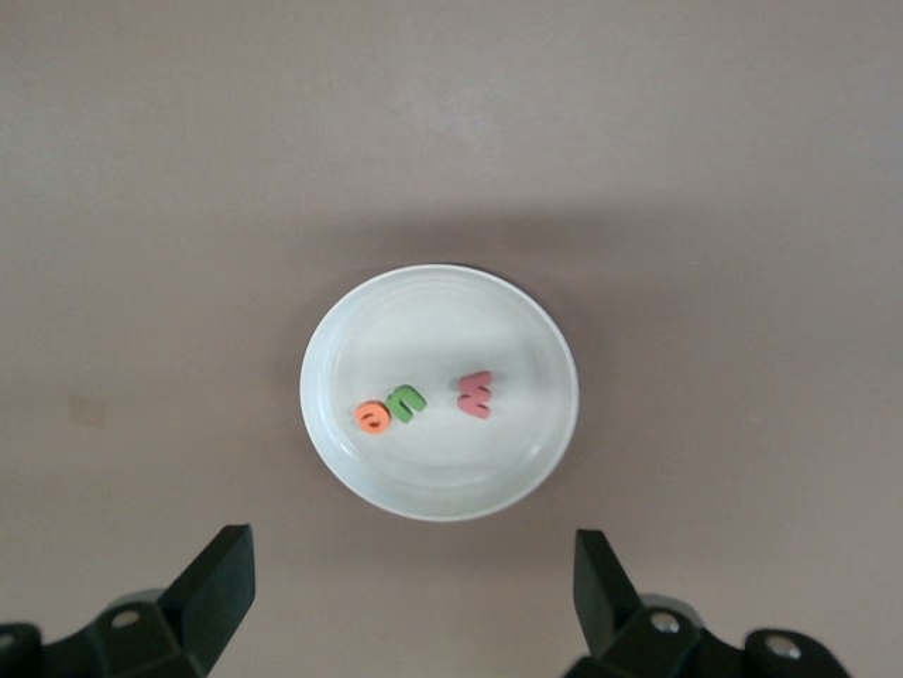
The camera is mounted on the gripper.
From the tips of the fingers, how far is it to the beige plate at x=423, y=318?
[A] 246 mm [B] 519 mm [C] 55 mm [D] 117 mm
A
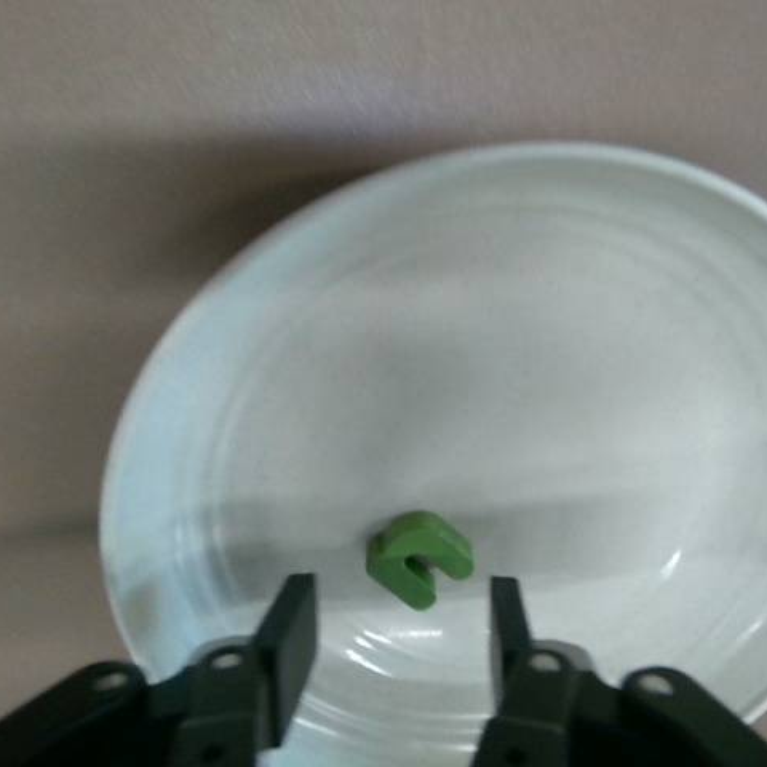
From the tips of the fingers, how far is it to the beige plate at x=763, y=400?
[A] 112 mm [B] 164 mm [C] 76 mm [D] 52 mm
A
